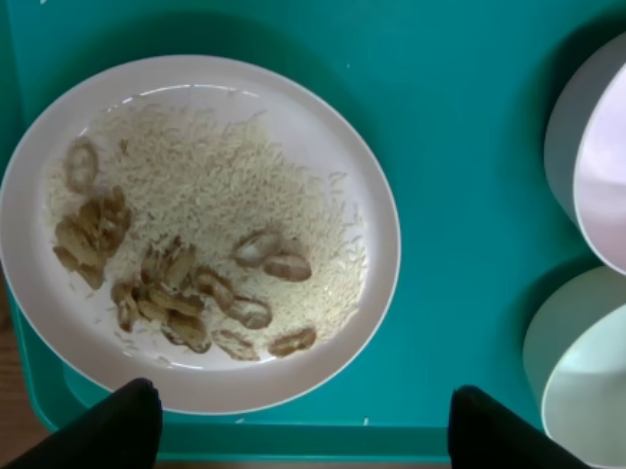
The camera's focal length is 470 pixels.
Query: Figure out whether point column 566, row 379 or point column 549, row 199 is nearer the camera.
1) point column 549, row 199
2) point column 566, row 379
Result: 1)
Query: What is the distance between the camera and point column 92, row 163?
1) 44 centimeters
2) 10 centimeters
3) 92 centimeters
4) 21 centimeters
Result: 4)
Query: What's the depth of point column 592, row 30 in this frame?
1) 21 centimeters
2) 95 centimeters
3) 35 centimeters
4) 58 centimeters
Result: 1)
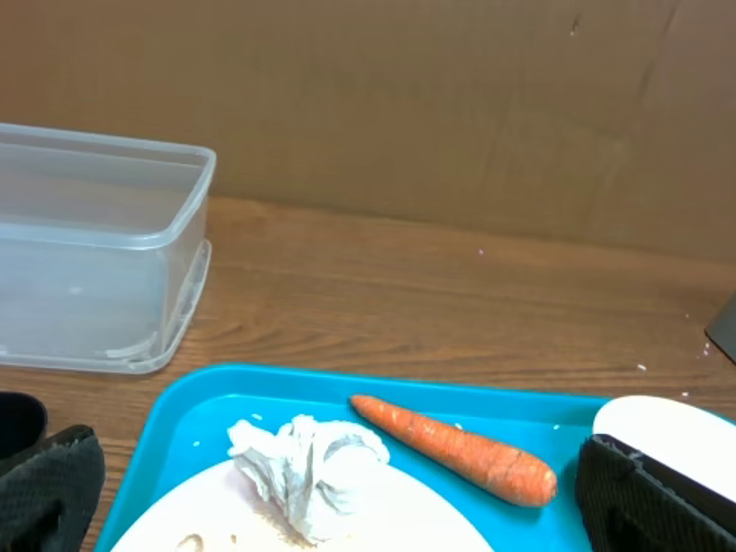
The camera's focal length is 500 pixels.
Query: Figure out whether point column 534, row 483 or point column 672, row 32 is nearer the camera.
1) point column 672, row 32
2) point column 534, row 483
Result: 2)
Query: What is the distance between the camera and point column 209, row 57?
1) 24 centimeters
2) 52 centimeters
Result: 2)
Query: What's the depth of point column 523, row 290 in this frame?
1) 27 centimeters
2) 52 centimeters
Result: 2)
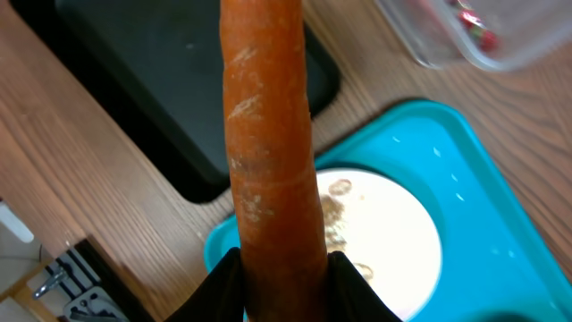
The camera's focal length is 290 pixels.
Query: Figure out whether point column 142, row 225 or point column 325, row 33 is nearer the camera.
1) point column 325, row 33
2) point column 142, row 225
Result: 1)
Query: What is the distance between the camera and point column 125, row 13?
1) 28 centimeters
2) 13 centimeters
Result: 1)
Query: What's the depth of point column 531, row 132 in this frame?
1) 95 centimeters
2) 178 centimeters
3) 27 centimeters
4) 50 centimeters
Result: 3)
